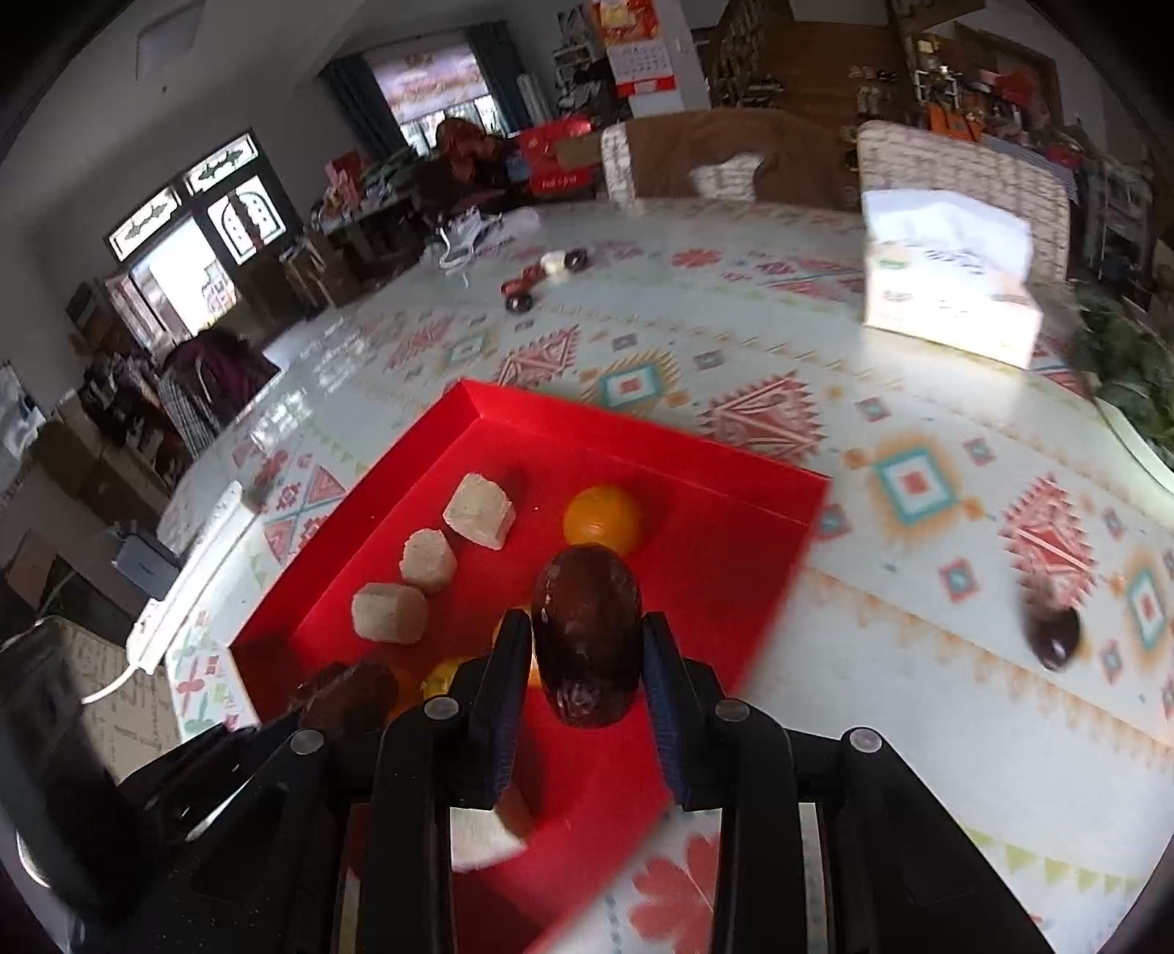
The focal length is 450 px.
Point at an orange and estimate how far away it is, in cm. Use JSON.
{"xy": [601, 514], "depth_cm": 18.5}
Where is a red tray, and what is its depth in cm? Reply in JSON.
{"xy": [727, 518], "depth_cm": 19.9}
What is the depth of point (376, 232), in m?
3.25
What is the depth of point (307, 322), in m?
3.65
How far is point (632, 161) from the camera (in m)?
0.68
